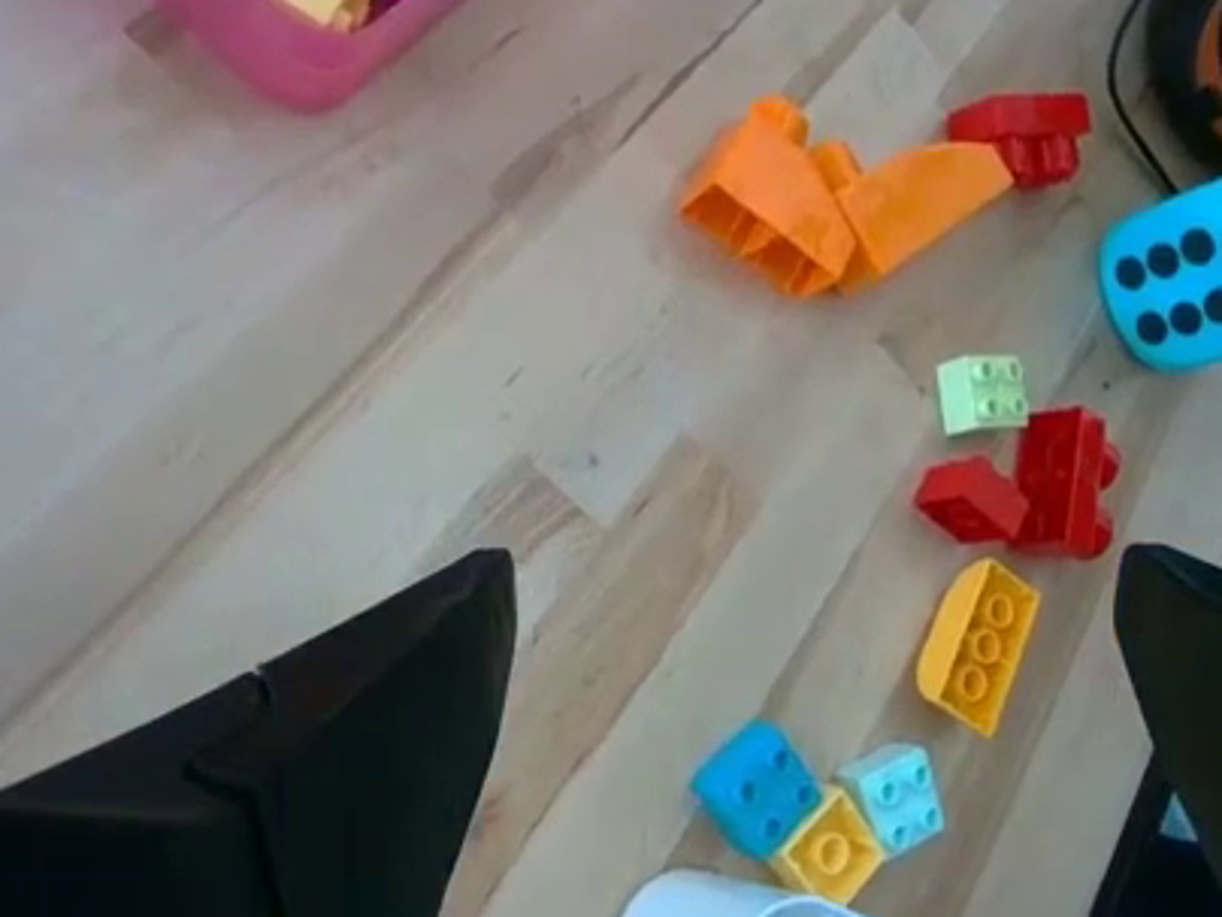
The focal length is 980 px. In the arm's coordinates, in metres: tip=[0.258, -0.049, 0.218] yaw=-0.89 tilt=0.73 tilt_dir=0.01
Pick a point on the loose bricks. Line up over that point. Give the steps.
Loose bricks: pixel (987, 640)
Spot straight below the gripper: (408, 605)
Error right in the image ~ 0.224 m
Error up in the image ~ -0.013 m
Image right, in the arm's axes = (cos(yaw), sin(yaw)) = (cos(-0.89), sin(-0.89)) = (0.629, -0.777)
Image up, in the arm's axes = (-sin(yaw), cos(yaw)) = (0.777, 0.629)
Move = error right * image right + error up * image up = 0.224 * (0.629, -0.777) + (-0.013) * (0.777, 0.629) = (0.131, -0.182) m
Goal = tip + move = (0.258, -0.049) + (0.131, -0.182) = (0.389, -0.231) m
Distance to move = sqrt(0.131**2 + (-0.182)**2) = 0.224 m
Lined up before moving (within 0.02 m)? 0.224 >= 0.02, so no
